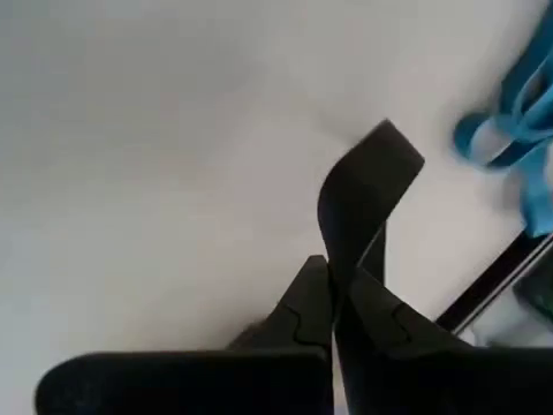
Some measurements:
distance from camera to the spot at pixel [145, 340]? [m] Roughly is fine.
0.22 meters.

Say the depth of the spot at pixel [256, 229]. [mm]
210 millimeters.

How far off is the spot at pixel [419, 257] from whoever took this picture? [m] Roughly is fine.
0.28 meters.

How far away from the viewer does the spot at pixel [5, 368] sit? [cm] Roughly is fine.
19 centimeters.

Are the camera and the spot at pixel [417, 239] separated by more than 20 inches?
No.

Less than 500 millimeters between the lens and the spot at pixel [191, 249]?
Yes.

